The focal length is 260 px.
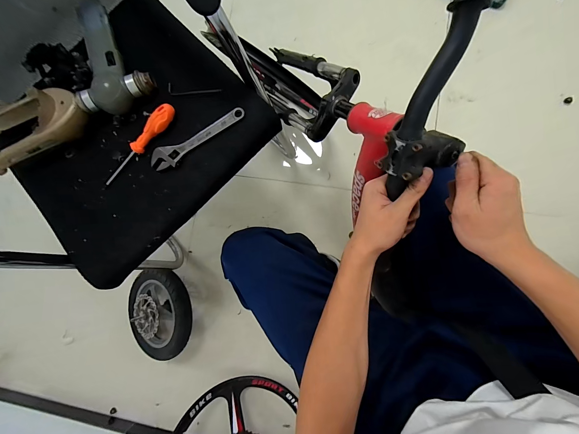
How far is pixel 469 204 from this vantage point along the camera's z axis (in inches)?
10.31

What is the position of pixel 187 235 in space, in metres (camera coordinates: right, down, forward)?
(-0.369, 0.069, 0.937)

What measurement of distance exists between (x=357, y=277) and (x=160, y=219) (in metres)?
0.364

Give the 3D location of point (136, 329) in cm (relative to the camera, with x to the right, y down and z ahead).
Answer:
(-49.4, 36.5, 83.4)

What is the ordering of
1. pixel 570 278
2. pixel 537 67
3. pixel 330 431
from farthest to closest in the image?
1. pixel 537 67
2. pixel 330 431
3. pixel 570 278

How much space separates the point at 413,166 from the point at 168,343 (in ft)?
2.812

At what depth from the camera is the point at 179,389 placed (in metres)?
0.920

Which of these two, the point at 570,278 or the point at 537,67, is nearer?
the point at 570,278

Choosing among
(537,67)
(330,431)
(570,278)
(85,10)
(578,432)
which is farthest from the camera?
(537,67)

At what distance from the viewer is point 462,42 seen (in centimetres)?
22.5

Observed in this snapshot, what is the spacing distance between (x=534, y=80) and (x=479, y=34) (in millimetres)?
238

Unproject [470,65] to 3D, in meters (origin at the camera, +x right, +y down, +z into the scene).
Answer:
(0.617, -0.517, 0.877)

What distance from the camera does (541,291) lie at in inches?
9.58

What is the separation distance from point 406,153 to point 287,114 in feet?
1.290

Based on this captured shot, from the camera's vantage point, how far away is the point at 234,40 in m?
0.394

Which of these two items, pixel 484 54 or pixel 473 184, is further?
pixel 484 54

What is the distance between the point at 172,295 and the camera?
0.782 meters

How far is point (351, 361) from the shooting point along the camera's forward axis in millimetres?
311

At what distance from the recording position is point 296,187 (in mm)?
937

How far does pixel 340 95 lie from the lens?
46.5 centimetres

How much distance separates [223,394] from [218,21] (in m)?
0.955

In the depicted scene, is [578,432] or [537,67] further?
[537,67]

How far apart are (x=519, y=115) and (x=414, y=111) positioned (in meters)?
0.957
